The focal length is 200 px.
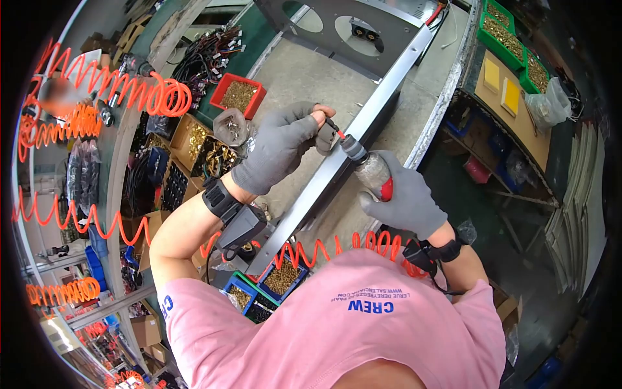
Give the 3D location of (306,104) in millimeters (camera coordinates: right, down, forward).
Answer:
(-11, -105, 224)

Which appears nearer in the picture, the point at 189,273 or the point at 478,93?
the point at 189,273

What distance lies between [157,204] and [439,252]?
97.3 centimetres

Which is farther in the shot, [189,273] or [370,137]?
[370,137]

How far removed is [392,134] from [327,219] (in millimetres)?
320

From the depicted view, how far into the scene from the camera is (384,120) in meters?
0.53

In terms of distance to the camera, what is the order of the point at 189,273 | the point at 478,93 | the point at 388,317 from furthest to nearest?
the point at 478,93 > the point at 189,273 > the point at 388,317

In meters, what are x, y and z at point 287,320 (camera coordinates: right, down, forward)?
(-0.034, 0.160, 0.207)

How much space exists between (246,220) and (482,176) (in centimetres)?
139.3

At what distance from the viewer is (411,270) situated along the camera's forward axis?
333 mm

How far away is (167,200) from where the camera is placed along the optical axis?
0.67 metres

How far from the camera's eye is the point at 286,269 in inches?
23.34

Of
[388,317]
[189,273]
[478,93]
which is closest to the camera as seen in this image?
[388,317]

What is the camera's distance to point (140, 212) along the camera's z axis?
0.63 metres

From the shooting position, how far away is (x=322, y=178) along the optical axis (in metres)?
0.27

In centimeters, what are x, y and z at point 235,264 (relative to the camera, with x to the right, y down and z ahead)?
(-13.7, 12.5, 30.8)

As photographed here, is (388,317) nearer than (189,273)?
Yes

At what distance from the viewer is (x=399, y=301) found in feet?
0.73

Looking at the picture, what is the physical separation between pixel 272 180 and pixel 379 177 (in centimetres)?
13.3

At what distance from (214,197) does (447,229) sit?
31.4cm

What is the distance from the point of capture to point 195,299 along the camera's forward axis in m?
0.18

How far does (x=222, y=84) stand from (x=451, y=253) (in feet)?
2.69

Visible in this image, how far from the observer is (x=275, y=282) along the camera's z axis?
1.945 feet
